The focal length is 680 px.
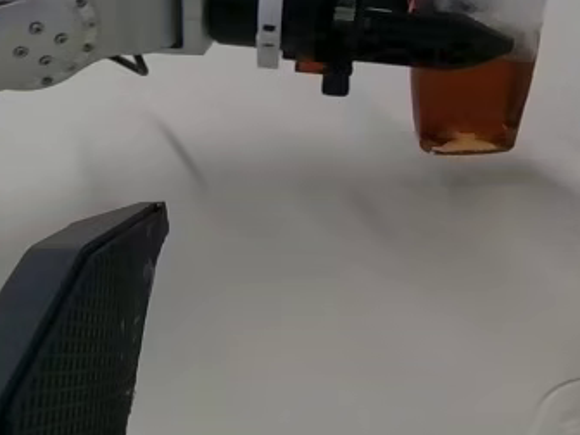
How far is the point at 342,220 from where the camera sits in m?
0.370

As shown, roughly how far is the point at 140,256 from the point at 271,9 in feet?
0.784

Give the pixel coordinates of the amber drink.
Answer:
(472,104)

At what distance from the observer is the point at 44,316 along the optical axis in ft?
0.223

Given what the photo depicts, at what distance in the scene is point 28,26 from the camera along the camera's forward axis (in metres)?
0.295

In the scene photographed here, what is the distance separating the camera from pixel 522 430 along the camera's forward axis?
0.268 m

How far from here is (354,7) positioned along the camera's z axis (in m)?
0.307

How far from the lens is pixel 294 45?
32.3cm

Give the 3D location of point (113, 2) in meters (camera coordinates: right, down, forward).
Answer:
(-0.080, -0.097, 0.305)

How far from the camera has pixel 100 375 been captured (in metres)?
0.078

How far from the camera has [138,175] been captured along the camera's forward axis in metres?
0.417

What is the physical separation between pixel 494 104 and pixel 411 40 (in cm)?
6.8

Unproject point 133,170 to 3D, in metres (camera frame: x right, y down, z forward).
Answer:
(-0.096, -0.030, 0.420)
